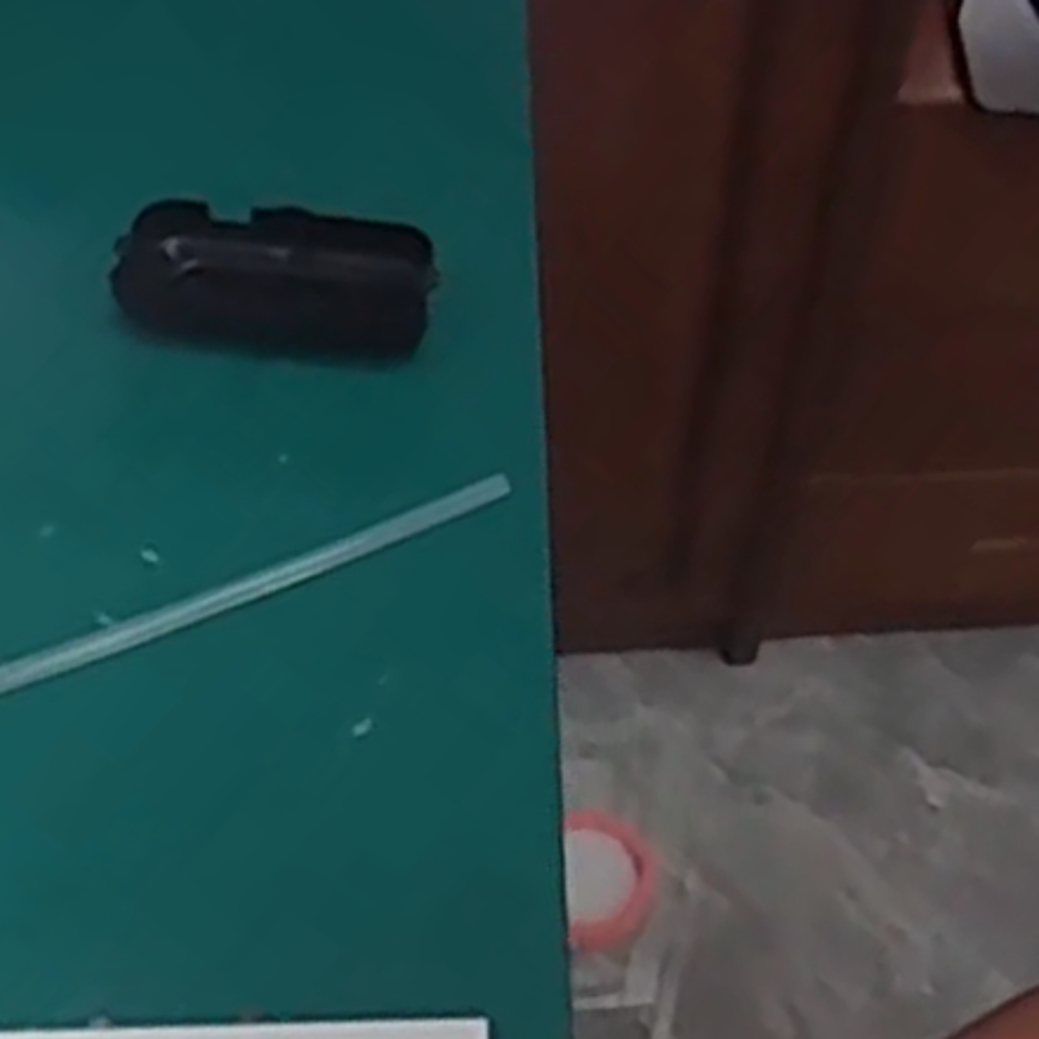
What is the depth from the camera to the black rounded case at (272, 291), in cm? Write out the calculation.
Edges: (113, 264), (428, 299)
Physical span across the view ≈ 11.6 cm
Span in the image = √((428 - 113)² + (299 - 264)²) = 317 px
Focal length ≈ 1650 px
Distance from the camera = focal length × physical span / span in the image = 1650 × 11.6 / 317 = 60.4 cm
